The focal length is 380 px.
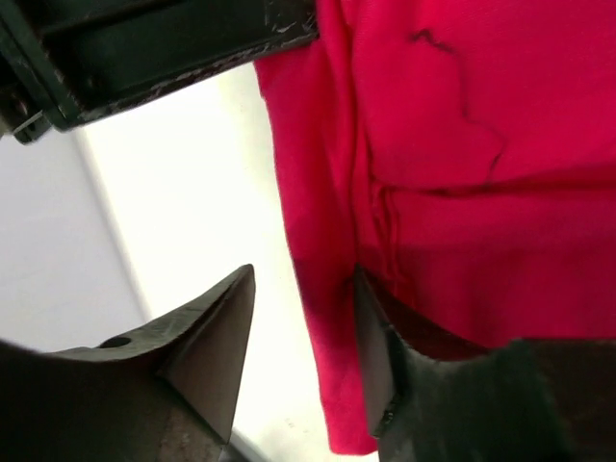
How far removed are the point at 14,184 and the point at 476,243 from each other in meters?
0.60

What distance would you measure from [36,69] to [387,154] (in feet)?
0.32

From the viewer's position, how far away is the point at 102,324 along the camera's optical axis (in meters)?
0.57

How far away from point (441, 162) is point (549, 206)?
0.098ft

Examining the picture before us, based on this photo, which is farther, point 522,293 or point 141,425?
point 522,293

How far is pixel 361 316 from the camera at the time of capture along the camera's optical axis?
123mm

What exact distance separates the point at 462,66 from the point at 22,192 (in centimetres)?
60.2

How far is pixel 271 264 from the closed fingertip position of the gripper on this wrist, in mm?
75

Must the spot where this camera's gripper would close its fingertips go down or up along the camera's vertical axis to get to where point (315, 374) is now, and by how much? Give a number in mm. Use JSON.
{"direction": "down", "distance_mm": 69}

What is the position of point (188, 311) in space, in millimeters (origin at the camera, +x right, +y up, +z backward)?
(-33, -21, -97)

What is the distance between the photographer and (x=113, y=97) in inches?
4.16

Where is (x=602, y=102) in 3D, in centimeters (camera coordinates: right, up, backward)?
(5.9, 2.6, -7.7)

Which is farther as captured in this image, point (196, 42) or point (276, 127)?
point (276, 127)

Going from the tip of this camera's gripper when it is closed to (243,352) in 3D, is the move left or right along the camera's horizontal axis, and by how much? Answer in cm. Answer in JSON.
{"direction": "left", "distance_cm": 1.9}

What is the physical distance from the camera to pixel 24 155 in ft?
1.68

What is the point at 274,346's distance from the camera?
260 millimetres

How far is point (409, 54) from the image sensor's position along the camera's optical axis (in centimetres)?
10.6

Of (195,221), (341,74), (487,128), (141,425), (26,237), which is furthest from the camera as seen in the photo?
(26,237)

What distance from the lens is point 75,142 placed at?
545mm

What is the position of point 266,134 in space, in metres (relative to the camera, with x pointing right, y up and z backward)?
(-0.024, 0.045, -0.181)

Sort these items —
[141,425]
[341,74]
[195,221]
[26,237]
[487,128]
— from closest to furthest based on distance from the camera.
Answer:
[141,425] < [487,128] < [341,74] < [195,221] < [26,237]

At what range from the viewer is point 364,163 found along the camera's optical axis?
0.13 m

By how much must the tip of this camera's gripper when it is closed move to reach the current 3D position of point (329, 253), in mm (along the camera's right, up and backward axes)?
(11, 9, 4)

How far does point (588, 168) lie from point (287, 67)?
96 millimetres

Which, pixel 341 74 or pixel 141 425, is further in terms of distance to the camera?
pixel 341 74

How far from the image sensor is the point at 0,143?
495 mm

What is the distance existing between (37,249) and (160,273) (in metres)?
0.21
